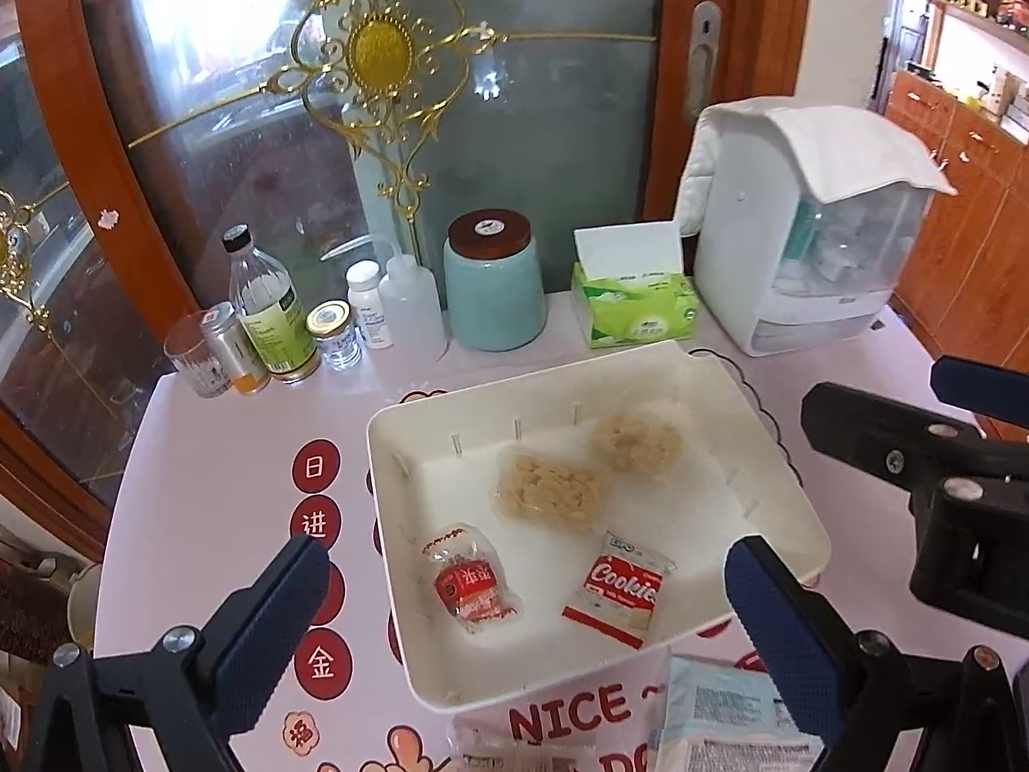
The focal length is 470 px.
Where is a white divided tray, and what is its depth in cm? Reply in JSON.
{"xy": [731, 487], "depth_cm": 40.6}
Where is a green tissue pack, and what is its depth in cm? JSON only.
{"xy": [633, 295], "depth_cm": 49.0}
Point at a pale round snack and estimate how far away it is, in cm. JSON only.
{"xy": [638, 444], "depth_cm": 41.1}
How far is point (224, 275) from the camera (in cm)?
48.3
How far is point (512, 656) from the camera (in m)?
0.330
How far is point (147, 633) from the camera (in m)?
0.322
